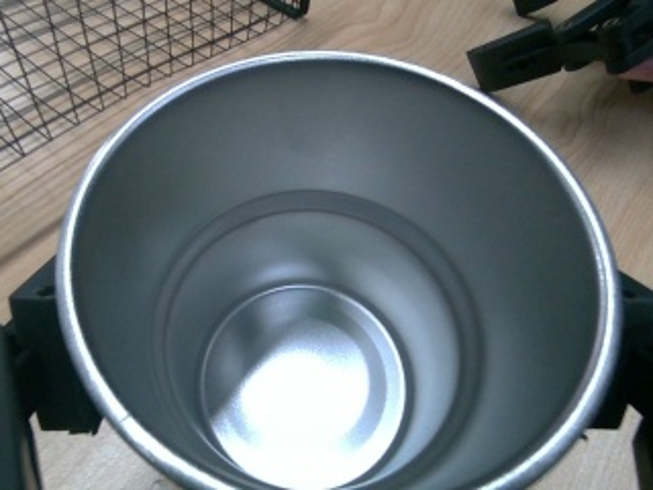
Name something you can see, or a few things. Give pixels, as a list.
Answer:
- empty cup (303, 376)

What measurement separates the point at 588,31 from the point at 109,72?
0.225m

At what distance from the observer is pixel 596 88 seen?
0.259m

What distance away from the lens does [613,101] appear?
25.5 cm

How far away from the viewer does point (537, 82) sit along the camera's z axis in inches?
10.11

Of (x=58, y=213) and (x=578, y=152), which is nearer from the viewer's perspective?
(x=58, y=213)

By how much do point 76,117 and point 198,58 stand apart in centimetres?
7.2

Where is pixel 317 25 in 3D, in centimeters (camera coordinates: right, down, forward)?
(-0.6, -13.1, 26.4)

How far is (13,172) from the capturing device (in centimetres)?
17.6

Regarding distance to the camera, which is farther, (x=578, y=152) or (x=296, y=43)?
(x=296, y=43)

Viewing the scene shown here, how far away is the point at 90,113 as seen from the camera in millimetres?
200

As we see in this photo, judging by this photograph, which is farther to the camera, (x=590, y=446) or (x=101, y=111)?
(x=101, y=111)

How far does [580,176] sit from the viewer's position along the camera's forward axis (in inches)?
8.61

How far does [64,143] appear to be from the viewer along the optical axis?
18.8 centimetres

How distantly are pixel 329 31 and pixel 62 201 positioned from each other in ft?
0.585

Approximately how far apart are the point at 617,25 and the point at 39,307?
224 mm

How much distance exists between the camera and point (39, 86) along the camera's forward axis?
0.672 ft

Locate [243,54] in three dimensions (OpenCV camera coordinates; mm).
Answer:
(-46, -105, 239)
